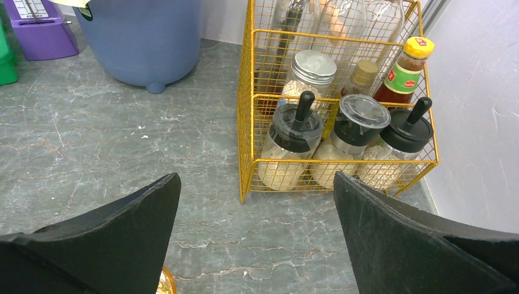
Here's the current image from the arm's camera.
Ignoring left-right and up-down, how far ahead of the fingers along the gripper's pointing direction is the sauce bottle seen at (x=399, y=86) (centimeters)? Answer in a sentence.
The gripper's remaining advance to be level with the sauce bottle seen at (x=399, y=86) is 21 centimeters.
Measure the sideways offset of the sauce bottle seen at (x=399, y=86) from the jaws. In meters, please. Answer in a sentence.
The arm's lateral step to align the jaws with the sauce bottle seen at (x=399, y=86) is 0.19 meters to the right.
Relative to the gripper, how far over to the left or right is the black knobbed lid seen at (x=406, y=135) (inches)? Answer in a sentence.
Centering the tool tip on the black knobbed lid seen at (x=406, y=135) calls for a sideways translation of 7 inches to the right.
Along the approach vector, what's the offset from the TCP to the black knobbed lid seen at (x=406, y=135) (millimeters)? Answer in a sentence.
Only counting the approach direction, the black knobbed lid seen at (x=406, y=135) is forward of the fingertip plane by 142 millimeters.
